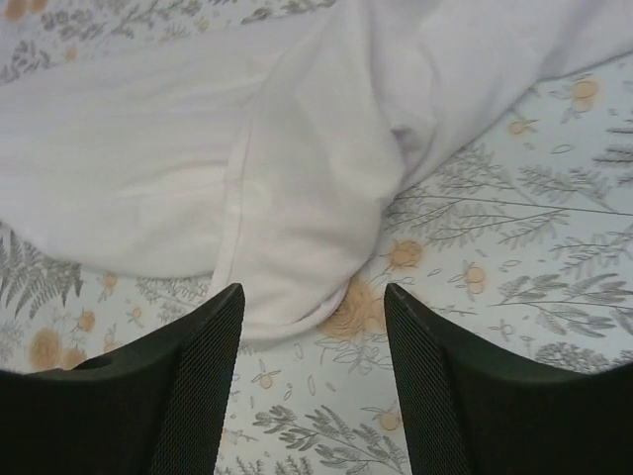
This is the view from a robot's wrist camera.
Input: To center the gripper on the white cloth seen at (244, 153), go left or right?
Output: left
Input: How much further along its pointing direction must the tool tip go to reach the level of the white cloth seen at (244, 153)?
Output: 15.5 cm
